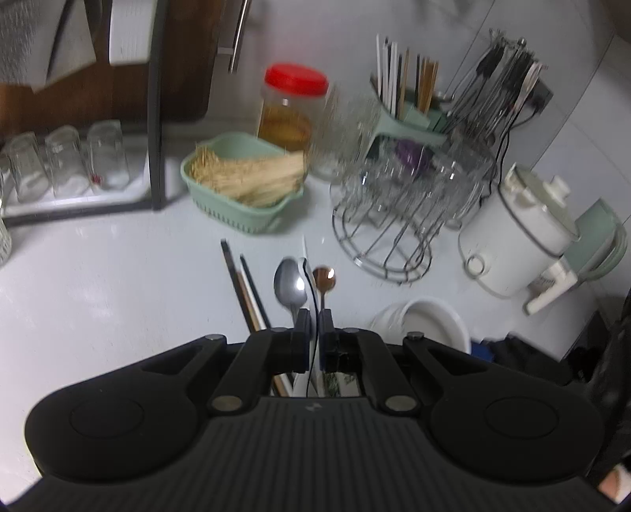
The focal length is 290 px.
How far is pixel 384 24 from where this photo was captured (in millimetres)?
376

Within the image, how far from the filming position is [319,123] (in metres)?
0.431

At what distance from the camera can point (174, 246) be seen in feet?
1.052

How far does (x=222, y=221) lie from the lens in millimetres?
366

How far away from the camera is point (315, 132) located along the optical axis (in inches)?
17.47

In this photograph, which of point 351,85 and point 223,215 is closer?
point 223,215

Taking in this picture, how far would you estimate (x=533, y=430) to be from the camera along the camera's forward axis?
41mm

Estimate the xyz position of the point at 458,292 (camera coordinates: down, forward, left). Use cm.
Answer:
(7.0, 42.5, -22.7)

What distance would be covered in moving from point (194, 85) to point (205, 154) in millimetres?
97

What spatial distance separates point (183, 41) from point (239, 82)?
0.456 ft

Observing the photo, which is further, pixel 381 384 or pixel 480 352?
pixel 480 352

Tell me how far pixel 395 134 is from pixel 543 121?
2.270 feet

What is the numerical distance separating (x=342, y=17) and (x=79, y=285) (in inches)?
20.18

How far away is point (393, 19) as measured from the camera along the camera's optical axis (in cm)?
37.1

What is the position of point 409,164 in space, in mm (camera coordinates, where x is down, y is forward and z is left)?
(-111, 361, -124)

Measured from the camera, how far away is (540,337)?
0.426 m

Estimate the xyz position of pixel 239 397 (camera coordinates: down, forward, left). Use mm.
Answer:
(36, 63, 18)

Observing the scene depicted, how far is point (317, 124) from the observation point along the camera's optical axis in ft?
1.414

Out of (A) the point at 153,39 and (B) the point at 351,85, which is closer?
(A) the point at 153,39

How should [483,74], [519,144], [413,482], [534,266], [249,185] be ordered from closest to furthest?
[413,482]
[249,185]
[534,266]
[483,74]
[519,144]

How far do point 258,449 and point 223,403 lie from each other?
0.056ft

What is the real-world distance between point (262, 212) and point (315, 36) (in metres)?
0.304

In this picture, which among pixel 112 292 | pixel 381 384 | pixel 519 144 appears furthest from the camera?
pixel 519 144
